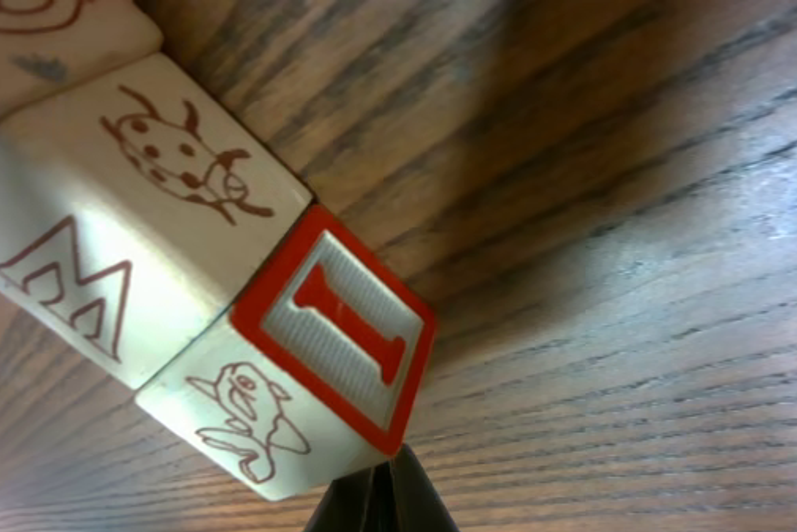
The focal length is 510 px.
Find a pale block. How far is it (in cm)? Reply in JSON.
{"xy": [136, 206], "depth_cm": 5.9}
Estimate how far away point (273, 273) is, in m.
0.07
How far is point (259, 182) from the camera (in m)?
0.07
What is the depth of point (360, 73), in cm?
6.8
